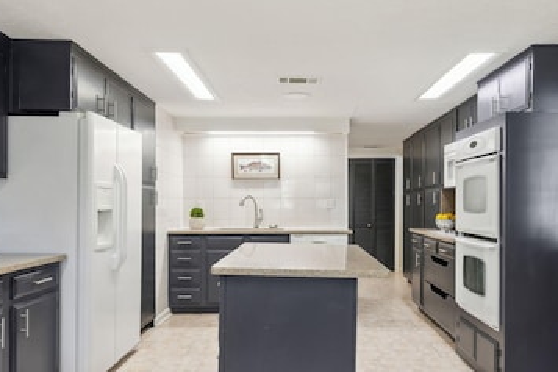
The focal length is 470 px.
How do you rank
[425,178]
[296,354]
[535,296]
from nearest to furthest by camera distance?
[296,354]
[535,296]
[425,178]

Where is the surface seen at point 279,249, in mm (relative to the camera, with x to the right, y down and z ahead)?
(6, 410, 3036)

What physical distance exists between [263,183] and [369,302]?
1991 mm

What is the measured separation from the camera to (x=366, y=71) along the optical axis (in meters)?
3.63

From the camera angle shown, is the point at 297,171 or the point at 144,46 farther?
the point at 297,171

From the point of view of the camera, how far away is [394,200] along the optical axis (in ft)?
28.8

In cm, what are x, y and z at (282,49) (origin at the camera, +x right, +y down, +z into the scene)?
(3, -90, 316)

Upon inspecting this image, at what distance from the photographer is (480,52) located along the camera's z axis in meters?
3.10

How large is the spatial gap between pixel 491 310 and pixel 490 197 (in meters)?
0.74

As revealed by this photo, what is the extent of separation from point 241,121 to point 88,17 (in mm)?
3050

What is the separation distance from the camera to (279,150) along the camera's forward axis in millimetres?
5940

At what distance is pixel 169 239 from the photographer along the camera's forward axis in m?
5.18

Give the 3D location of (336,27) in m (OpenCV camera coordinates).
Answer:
(0.34, -0.91, 2.74)

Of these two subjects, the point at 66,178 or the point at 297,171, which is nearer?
the point at 66,178

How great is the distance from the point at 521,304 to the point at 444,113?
9.26 feet

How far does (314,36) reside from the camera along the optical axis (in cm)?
291

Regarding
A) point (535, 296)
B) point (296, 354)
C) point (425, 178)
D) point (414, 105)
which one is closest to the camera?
point (296, 354)

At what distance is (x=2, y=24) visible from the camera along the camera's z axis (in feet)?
9.39

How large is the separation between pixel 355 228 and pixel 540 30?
20.3ft

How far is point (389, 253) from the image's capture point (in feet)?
28.4

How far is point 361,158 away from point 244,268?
6.94m

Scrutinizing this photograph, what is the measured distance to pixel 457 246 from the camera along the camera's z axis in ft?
12.1

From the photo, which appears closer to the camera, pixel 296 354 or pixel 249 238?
pixel 296 354
